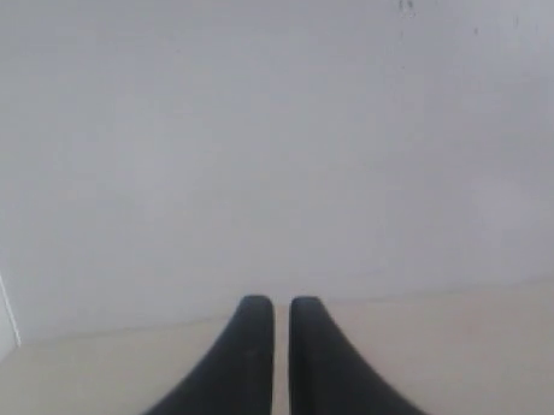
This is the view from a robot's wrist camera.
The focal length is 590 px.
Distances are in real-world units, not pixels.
Input: I'd like to know the distance between pixel (x=308, y=141) and pixel (x=241, y=13).
Output: 14.2 centimeters.
Input: Estimate how far from the lens pixel (x=308, y=141) is.
Output: 61.2 centimeters.
Input: quick check: pixel (x=245, y=371) or pixel (x=418, y=40) closer to cam?
Output: Pixel (x=245, y=371).
Input: Are the camera and pixel (x=99, y=273) less than 40 centimeters apart? Yes or no?
Output: No.
Input: 100 centimeters: is pixel (x=241, y=13) farther than that from the camera? Yes or no?
Output: No.
Input: Estimate how far from the lens pixel (x=68, y=365) is.
Output: 65.2 centimeters.
Input: Please compute the straight-line distance between pixel (x=182, y=325) and pixel (x=99, y=273).
Output: 11.2 centimeters.
Input: how far apart pixel (x=418, y=40) and pixel (x=245, y=371)
Output: 54.4 centimeters.
